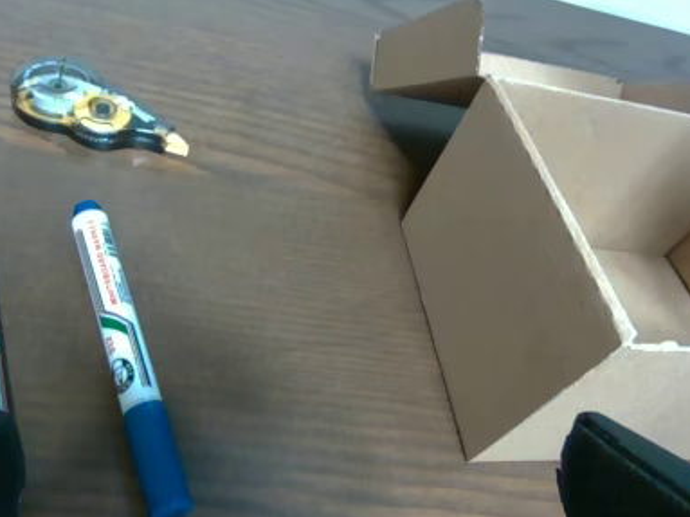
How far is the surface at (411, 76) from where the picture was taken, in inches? 12.4
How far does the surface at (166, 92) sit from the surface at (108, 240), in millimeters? 131
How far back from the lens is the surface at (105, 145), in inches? 11.3
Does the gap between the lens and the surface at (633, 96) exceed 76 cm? no
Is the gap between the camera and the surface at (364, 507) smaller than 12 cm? no
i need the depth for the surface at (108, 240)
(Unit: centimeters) 23.9
